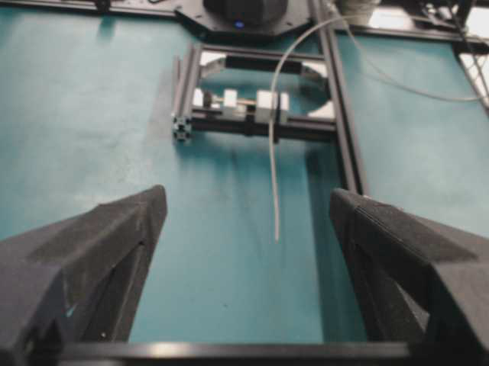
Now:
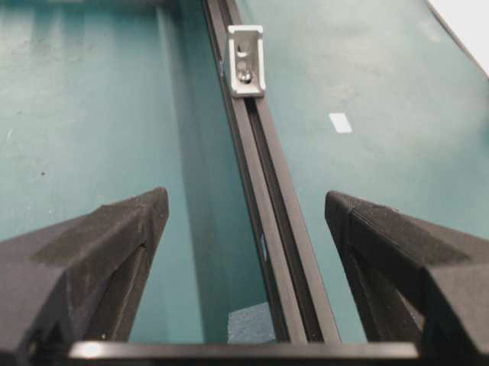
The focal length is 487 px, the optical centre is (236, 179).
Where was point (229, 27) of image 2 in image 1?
hidden
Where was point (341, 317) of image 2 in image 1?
out of view
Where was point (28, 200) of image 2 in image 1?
[216, 325]
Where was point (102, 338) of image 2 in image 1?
on the gripper
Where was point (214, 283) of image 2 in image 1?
out of view
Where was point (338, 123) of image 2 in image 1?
hidden
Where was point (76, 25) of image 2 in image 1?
[243, 178]
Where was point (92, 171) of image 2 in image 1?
[257, 307]
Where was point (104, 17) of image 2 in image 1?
[263, 172]
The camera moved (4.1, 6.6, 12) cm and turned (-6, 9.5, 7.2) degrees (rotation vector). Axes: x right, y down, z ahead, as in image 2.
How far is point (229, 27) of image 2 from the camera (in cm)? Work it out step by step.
Same point in image 1: hidden, so can't triangulate
Estimated depth ~ 26.0 cm
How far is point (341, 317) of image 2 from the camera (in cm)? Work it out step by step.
Same point in image 1: out of view, so can't triangulate
Estimated depth ~ 22.6 cm
